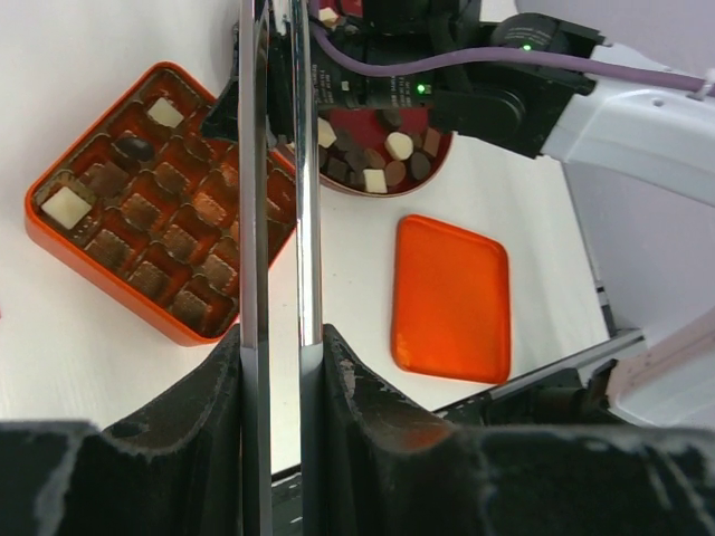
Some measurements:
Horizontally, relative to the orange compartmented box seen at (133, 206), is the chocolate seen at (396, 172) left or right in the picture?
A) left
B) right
B
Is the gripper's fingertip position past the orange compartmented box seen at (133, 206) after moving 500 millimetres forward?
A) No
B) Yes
B
